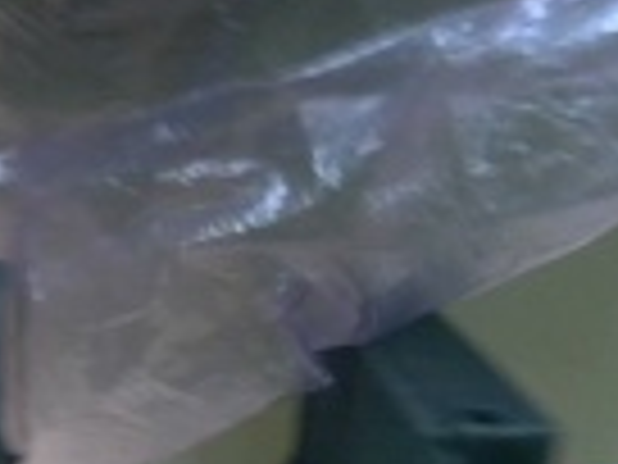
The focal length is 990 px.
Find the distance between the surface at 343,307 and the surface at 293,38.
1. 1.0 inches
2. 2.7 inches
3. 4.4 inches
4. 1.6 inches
1.
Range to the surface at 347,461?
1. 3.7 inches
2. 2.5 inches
1.
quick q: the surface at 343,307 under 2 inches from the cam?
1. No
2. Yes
1.
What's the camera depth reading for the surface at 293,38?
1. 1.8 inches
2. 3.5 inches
2.
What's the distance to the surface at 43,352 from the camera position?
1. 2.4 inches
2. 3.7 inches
2.
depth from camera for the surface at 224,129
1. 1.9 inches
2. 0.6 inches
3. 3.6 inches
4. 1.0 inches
3.
